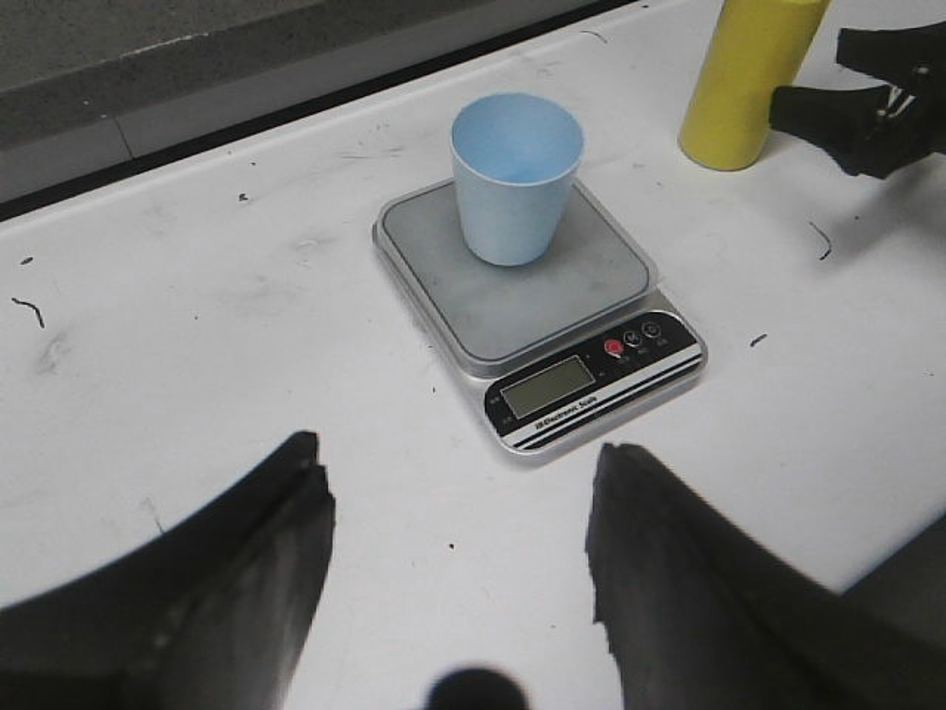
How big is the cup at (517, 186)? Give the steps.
Actual span ≈ 9.9 cm
Edges: (517, 93), (517, 264)
Span in pixels = 264 − 93 = 171 px
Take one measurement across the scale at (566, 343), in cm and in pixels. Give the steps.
Actual span ≈ 14.3 cm
Edges: (444, 352), (630, 239)
Span in pixels = √((630 − 444)² + (352 − 239)²) = 218 px
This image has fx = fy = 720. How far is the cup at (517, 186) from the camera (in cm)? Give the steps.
Depth = focal length × actual span / span in pixels = 720 × 9.9 / 171 = 41.7 cm
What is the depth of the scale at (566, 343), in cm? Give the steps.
Depth = focal length × actual span / span in pixels = 720 × 14.3 / 218 = 47.2 cm
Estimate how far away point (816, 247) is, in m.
0.521
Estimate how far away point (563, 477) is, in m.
0.412
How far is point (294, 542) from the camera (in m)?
0.099
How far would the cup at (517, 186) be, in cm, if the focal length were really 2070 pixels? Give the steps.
Depth = focal length × actual span / span in pixels = 2070 × 9.9 / 171 = 119.8 cm
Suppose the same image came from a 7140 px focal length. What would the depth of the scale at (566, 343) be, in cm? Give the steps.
Depth = focal length × actual span / span in pixels = 7140 × 14.3 / 218 = 468.4 cm
